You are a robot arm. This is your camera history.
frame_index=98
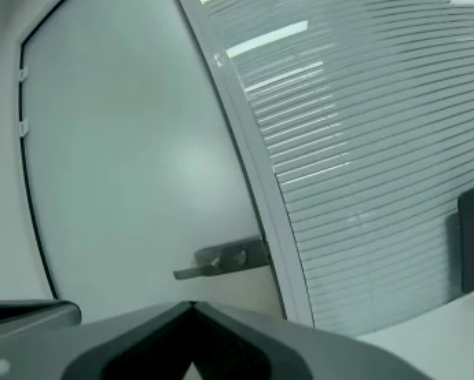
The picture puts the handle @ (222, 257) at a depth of 476 mm.
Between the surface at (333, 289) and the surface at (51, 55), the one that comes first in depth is the surface at (333, 289).
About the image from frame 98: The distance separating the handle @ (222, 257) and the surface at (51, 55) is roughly 1077 mm.
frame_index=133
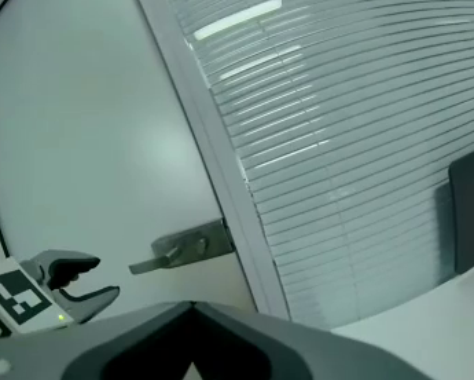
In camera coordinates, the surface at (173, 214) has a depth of 419 mm.
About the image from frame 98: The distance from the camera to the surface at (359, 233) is 430 mm.
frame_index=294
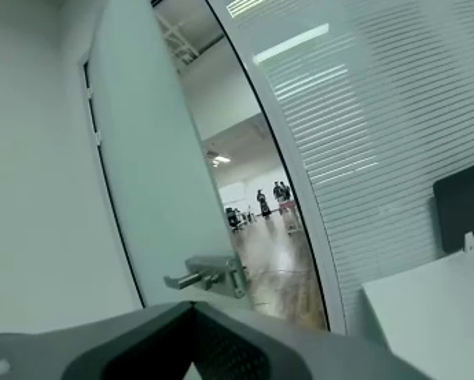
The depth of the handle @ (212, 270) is 384 mm.
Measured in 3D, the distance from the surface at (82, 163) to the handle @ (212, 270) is 1077 mm.
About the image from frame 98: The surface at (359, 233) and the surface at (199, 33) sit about 609 mm from each other.
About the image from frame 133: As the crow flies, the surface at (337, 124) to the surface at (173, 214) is 365 mm.
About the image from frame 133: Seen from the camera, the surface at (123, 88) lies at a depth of 401 mm.
